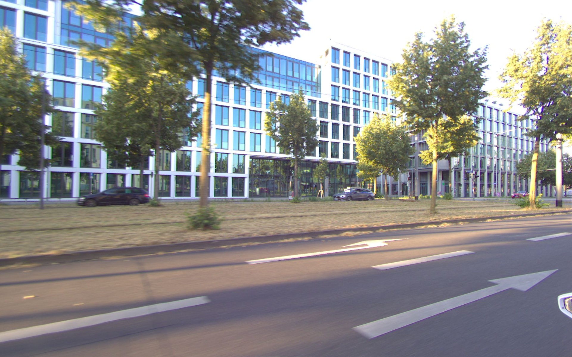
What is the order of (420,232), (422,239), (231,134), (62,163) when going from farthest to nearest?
(231,134) → (62,163) → (420,232) → (422,239)

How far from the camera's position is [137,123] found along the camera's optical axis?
1606 centimetres

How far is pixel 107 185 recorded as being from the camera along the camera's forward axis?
3646 cm

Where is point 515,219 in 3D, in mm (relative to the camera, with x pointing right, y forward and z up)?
(9613, 12379, -1576)

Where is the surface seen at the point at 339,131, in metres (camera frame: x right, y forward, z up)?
(9.57, 55.16, 9.00)

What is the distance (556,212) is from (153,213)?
20.0 meters

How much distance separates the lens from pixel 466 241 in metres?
7.52

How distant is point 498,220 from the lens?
1173 centimetres

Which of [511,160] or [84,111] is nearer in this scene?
[84,111]

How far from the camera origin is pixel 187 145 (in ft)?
134

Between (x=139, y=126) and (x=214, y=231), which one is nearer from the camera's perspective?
(x=214, y=231)

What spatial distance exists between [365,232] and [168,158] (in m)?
37.1

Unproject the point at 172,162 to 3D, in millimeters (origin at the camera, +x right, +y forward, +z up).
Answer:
(-15811, 39993, 2339)

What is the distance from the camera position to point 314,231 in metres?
8.18

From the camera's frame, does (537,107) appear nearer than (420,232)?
No

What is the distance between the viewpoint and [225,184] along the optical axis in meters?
44.1

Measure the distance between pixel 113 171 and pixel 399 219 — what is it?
121ft

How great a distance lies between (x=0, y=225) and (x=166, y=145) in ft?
61.1

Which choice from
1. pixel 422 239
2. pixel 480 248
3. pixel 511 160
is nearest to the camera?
pixel 480 248

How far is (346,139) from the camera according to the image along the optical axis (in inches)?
2200

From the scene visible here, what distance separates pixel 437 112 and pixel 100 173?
3743cm

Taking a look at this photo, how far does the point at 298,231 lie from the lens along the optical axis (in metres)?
7.92

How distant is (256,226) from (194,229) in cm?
172
